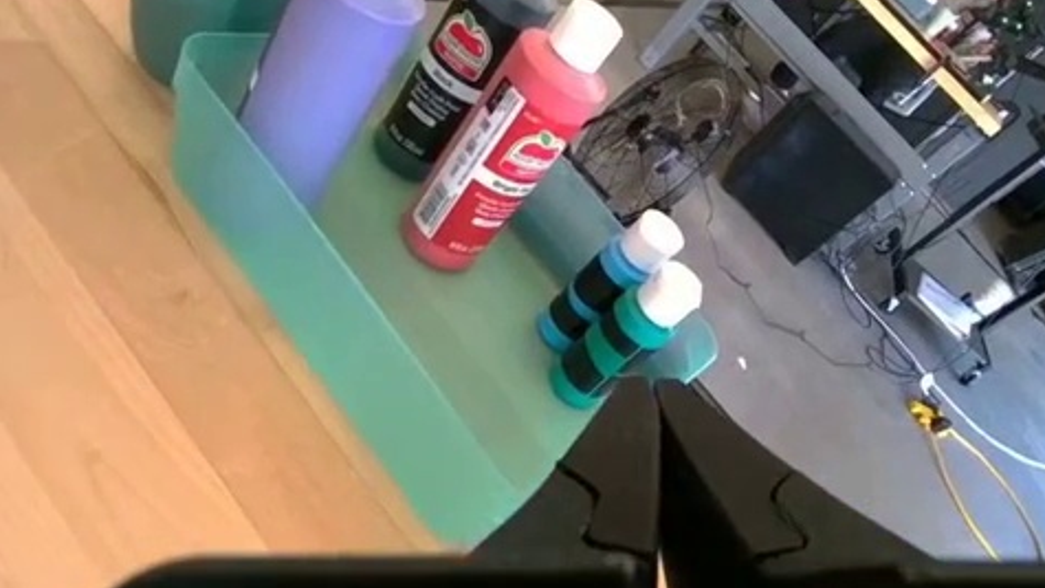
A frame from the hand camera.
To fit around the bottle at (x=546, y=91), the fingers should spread 4.5 cm.
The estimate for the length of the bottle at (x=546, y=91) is 16.5 cm.
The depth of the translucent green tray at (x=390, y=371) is 28.4 cm.
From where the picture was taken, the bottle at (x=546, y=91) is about 33.0 cm away.
